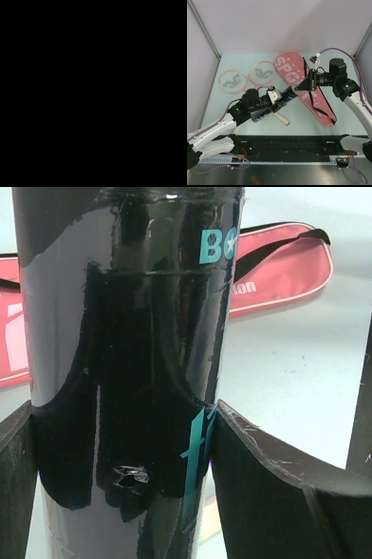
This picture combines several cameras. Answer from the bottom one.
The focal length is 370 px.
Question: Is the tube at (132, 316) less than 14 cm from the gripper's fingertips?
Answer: Yes

